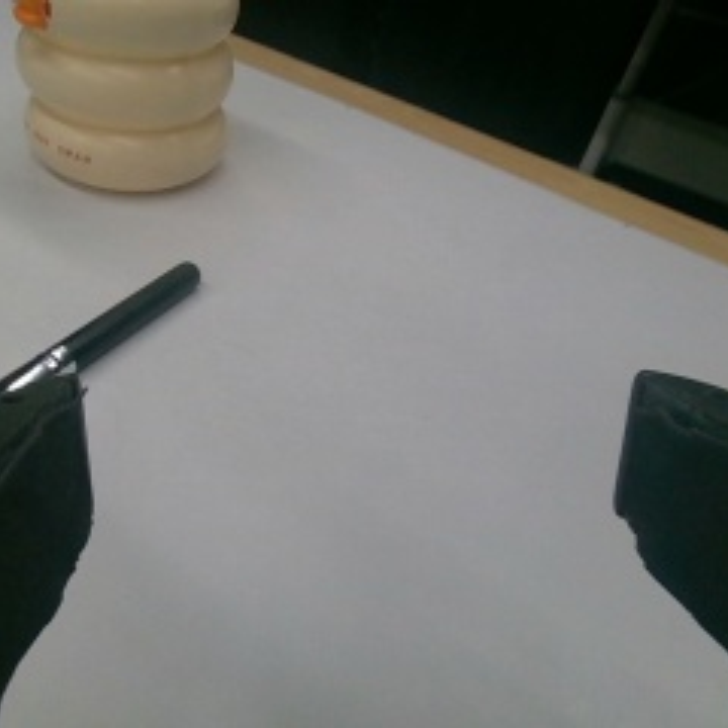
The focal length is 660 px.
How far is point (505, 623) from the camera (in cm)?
18.8
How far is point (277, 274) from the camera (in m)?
0.300
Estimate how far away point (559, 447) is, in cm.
24.3
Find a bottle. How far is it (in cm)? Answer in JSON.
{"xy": [125, 62], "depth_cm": 28.7}
